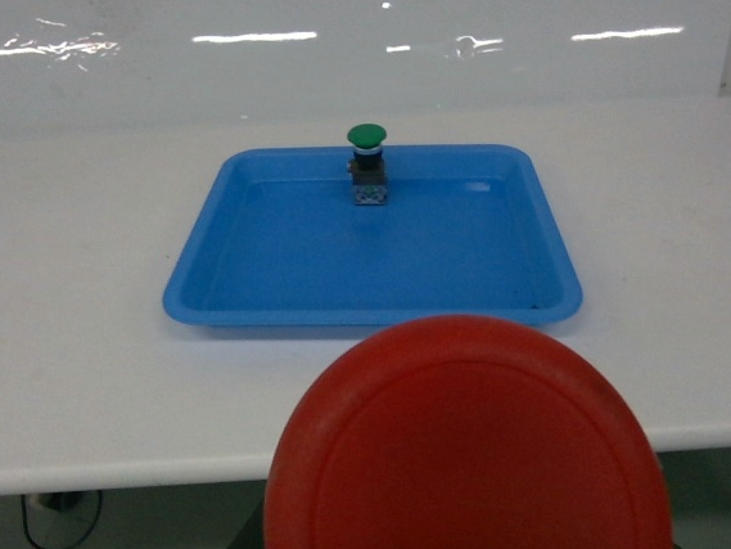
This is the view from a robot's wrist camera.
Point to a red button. (464, 459)
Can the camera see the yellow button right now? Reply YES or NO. NO
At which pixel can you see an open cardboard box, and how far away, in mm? This photo doesn't show any open cardboard box.
